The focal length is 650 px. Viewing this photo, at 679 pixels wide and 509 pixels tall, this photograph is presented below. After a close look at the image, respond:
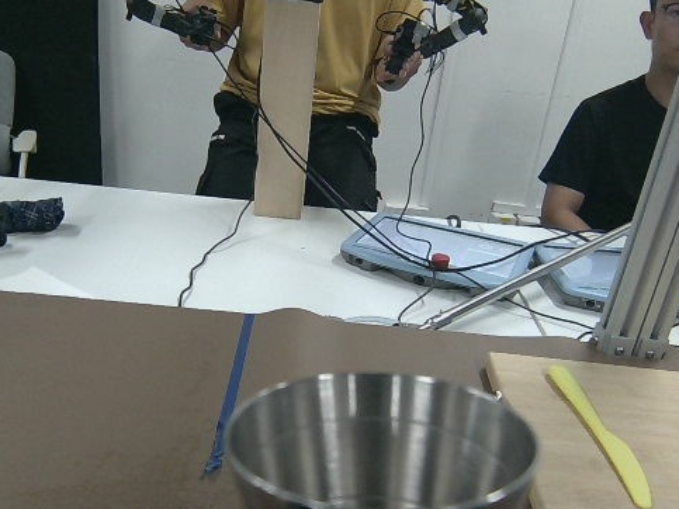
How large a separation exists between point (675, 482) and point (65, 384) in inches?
18.96

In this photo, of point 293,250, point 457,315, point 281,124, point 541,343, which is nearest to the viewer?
point 541,343

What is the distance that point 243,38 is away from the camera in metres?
1.586

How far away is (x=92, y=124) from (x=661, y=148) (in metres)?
2.087

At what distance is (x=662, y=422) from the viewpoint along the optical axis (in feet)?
1.813

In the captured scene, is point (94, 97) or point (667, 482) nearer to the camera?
point (667, 482)

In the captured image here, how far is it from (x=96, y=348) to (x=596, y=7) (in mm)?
2331

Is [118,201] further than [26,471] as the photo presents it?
Yes

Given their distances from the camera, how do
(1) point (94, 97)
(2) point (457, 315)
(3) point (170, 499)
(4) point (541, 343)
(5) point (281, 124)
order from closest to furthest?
(3) point (170, 499) → (4) point (541, 343) → (2) point (457, 315) → (5) point (281, 124) → (1) point (94, 97)

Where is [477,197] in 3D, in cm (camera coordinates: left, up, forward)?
(-54.3, 22.4, 262.2)

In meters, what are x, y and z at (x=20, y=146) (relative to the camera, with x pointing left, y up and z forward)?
(1.031, 0.348, 2.088)

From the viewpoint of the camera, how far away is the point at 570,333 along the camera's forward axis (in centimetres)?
95.0

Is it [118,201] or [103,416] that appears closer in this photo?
[103,416]

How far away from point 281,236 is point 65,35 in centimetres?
147.8

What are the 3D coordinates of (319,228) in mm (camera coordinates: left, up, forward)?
(38, 49, 1247)

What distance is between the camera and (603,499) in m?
0.455

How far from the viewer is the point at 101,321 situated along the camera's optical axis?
2.086 feet

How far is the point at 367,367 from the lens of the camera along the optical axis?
61.1 centimetres

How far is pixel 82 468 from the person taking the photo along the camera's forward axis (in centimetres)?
44.5

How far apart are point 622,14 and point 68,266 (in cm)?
218.6

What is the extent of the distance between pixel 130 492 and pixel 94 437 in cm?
6.7

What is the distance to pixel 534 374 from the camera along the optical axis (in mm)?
598

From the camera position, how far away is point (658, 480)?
0.482 metres
